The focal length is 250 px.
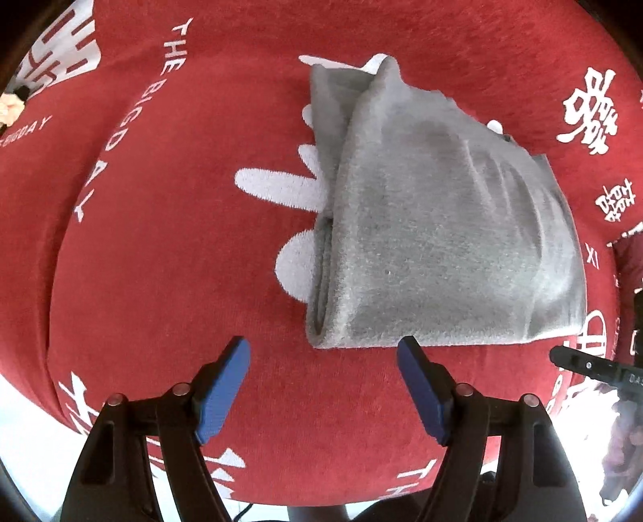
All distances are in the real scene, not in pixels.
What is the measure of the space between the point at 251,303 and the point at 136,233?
10.5 cm

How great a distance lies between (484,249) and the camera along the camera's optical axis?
0.188 meters

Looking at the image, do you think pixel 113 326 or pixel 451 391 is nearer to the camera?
pixel 451 391

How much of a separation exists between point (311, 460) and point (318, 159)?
227 mm

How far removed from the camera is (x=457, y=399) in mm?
67

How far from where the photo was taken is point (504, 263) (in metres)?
0.187

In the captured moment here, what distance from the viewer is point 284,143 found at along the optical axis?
17.4cm

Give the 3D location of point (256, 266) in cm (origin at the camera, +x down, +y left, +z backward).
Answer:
(-0.5, 4.2, -15.3)

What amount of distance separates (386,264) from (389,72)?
0.199 metres

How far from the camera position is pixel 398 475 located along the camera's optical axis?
0.155 metres

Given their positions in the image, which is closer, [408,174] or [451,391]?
[451,391]

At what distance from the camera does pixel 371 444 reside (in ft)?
0.495

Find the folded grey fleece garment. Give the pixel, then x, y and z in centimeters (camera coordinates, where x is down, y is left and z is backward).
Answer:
[438,244], at (-2.2, -8.9, -17.6)

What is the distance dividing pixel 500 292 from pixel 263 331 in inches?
8.08

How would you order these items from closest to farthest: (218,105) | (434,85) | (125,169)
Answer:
(125,169) → (218,105) → (434,85)

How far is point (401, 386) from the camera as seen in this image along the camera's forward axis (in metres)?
0.162

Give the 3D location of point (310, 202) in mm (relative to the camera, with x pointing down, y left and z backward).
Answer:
(-49, 9, -168)

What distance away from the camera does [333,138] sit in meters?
0.167
